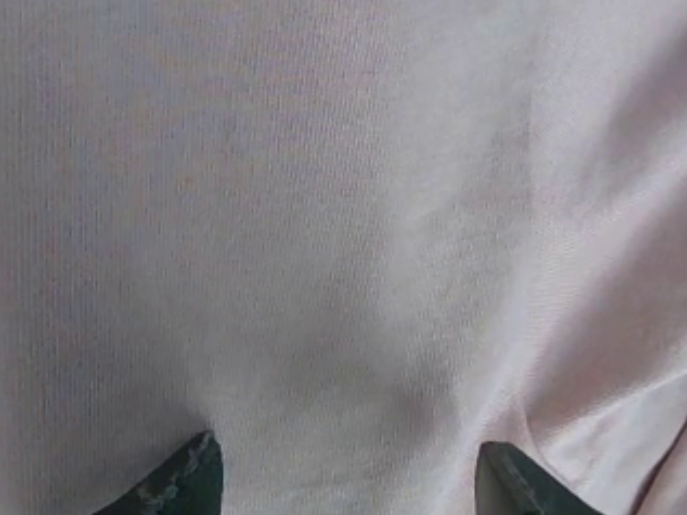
Work out how far the point at <430, 7> is from the camera's viewpoint. -> 14.0 centimeters
Work out how far the point at <265, 500> is from the camera's viewpoint. -> 15.4 centimeters
Work out how far the point at <42, 455> is from the camera's viewpoint. -> 12.9 centimeters
